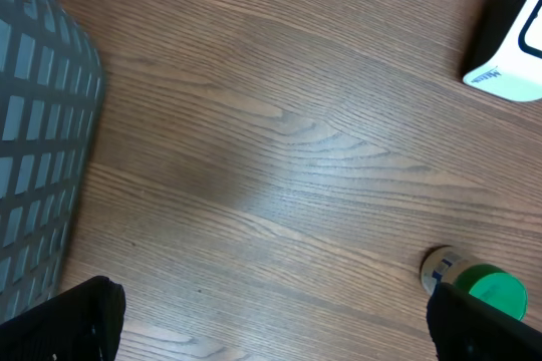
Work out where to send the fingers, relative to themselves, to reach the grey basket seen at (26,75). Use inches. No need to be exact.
left by 6 in, up by 2 in, forward by 5 in
